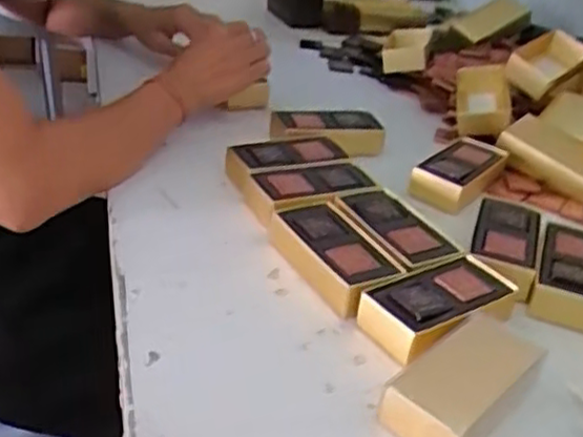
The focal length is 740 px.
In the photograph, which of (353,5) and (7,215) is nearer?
(7,215)

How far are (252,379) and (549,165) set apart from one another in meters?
0.449

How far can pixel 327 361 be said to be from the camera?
514 millimetres

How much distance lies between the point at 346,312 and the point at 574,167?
359 millimetres

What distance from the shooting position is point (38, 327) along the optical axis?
77.7 cm

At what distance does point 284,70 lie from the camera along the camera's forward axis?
3.339 feet

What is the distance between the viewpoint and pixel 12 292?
2.521 feet

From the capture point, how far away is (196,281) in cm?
56.6

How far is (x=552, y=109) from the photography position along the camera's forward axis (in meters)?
0.829

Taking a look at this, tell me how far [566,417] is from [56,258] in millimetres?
535

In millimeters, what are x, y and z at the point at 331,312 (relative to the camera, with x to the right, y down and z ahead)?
(30, 71, 557)

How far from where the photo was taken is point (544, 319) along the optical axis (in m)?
0.587

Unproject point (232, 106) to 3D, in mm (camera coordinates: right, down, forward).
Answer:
(-66, -125, 825)

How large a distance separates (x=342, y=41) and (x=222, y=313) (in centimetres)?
67.9

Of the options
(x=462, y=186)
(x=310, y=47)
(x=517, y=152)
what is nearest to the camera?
(x=462, y=186)

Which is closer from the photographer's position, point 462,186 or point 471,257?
point 471,257

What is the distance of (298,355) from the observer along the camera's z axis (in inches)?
20.36

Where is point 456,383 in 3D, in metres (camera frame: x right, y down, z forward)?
(0.104, 0.104, 0.467)

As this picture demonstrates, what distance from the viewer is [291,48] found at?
1.074 m

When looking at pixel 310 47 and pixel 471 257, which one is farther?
pixel 310 47

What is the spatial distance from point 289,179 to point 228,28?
19.1 centimetres

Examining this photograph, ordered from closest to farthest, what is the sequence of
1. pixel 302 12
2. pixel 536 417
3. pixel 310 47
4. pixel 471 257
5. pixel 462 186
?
pixel 536 417 → pixel 471 257 → pixel 462 186 → pixel 310 47 → pixel 302 12

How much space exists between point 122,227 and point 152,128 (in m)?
0.155
